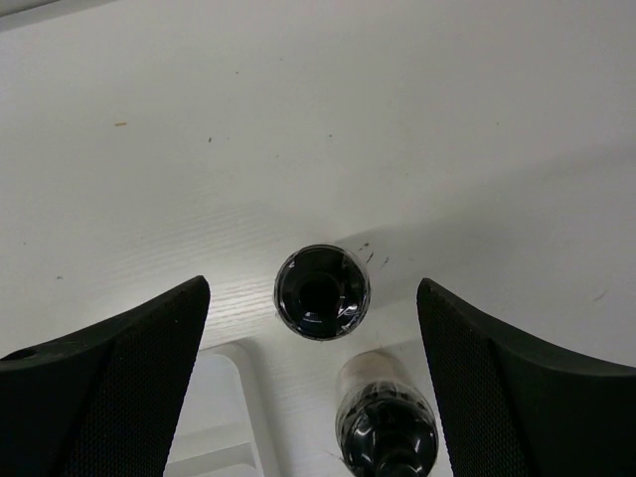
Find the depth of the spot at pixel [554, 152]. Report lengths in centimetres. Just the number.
33.9
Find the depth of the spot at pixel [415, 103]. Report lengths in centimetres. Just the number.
34.8
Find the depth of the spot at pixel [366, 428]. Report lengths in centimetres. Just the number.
22.1
